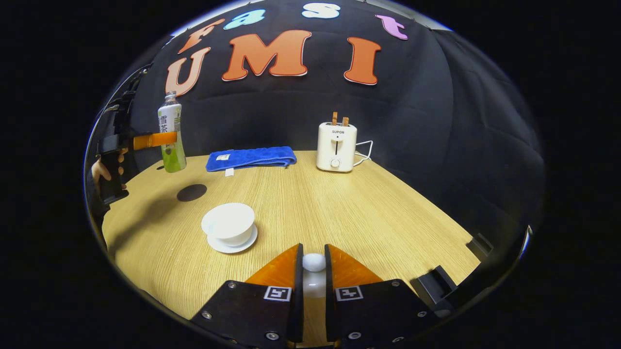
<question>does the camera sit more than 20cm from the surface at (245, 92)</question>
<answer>Yes</answer>
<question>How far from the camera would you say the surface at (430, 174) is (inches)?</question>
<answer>Close to 23.8in.</answer>
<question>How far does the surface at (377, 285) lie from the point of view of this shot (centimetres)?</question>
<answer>Its depth is about 6.5cm.</answer>
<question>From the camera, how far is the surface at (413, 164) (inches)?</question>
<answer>Its depth is about 26.0in.</answer>
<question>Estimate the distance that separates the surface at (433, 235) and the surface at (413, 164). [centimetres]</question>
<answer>Close to 57.3cm.</answer>
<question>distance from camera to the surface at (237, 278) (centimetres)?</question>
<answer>Looks like 14.6cm.</answer>
